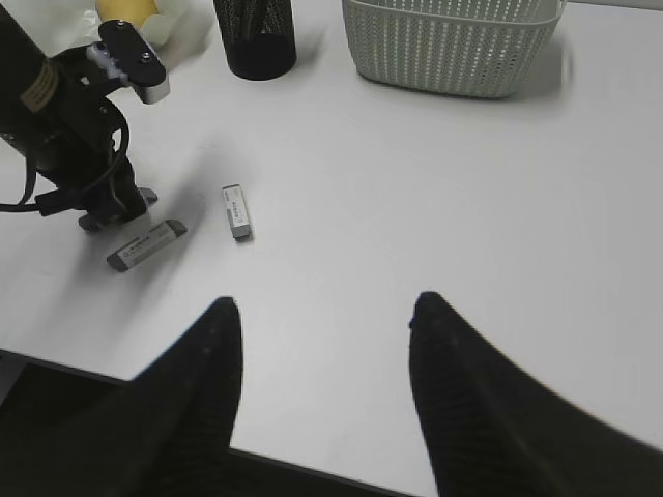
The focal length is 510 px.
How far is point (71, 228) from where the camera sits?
16.11 inches

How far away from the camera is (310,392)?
0.320 metres

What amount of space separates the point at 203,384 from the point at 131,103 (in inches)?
18.67

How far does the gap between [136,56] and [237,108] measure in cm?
17.2

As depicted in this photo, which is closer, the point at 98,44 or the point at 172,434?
the point at 172,434

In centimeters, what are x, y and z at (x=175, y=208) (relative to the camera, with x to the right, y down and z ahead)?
(-12.9, -1.7, 41.7)

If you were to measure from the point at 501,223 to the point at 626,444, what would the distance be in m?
0.345

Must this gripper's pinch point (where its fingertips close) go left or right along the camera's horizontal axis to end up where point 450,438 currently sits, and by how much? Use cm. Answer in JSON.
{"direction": "right", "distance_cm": 2.2}

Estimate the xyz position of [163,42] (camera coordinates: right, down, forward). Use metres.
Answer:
(-0.177, -0.194, 0.533)

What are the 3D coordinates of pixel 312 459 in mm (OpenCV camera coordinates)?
(-12, 133, 296)

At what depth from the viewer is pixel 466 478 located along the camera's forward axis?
0.272ft

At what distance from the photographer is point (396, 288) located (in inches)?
14.31

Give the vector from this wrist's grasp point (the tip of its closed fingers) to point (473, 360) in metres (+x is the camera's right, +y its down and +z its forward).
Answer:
(0.025, -0.003, -0.033)

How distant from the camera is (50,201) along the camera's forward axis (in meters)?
0.333

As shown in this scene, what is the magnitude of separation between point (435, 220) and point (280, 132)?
16.9 cm

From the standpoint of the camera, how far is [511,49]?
0.430 meters

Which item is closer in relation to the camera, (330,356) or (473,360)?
(473,360)

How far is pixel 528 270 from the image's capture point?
1.207 ft

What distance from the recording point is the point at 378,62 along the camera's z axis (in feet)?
1.579

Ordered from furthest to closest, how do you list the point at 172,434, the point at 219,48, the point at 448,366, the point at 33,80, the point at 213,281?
the point at 219,48 → the point at 213,281 → the point at 33,80 → the point at 448,366 → the point at 172,434

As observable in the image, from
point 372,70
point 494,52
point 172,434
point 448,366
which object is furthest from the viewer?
point 372,70

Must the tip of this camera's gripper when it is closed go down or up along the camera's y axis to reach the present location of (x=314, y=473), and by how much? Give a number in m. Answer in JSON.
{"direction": "down", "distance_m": 0.115}

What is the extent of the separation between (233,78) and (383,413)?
36.4 centimetres

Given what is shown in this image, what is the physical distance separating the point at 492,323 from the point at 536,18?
1.086 feet

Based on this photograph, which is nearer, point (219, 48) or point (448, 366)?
point (448, 366)

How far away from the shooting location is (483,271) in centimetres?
36.9

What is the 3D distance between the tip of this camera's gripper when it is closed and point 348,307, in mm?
237
